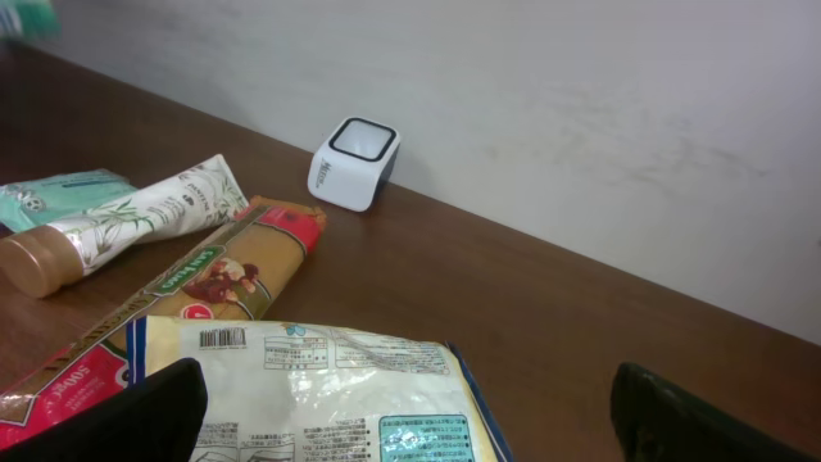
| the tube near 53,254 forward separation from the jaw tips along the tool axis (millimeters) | 186 |
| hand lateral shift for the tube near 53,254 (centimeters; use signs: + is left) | 25.3 |
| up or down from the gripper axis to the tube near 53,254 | down |
